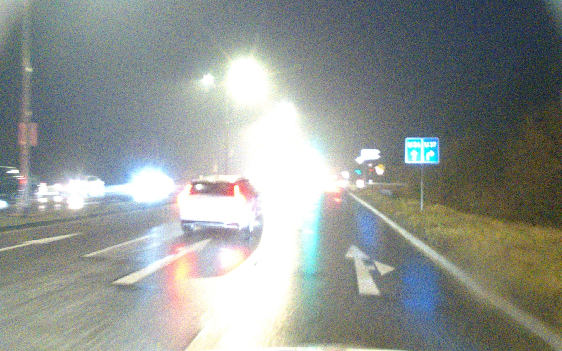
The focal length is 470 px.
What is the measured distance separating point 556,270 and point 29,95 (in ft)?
44.5

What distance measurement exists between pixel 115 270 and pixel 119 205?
43.9ft

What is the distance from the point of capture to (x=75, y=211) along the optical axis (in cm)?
1615

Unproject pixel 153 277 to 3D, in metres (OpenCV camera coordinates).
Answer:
(-1.96, 1.49, 7.04)

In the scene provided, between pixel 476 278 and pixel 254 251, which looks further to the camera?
pixel 254 251

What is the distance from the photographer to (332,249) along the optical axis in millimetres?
10419

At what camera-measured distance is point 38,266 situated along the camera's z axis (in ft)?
24.4

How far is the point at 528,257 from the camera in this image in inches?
318

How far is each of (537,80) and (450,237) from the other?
4.93 meters

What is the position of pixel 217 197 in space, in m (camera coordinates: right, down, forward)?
(-1.57, 0.56, 10.95)

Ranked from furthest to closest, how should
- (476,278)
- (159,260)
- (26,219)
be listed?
(26,219) > (159,260) > (476,278)

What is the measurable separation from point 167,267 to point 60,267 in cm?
167

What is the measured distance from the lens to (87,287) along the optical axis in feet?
20.9

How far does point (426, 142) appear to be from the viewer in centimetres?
1808

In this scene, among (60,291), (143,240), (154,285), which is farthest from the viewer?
(143,240)

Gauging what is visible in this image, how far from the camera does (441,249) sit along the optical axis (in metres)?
9.86

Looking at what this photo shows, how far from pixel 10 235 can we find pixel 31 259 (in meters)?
3.37

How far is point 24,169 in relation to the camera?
13.5 m

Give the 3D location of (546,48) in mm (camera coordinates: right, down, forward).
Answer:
(3529, -1601, 6398)

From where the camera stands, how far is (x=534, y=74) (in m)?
6.42

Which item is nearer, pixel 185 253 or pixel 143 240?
pixel 185 253

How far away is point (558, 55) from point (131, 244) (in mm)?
8597

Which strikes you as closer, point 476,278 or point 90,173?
point 476,278
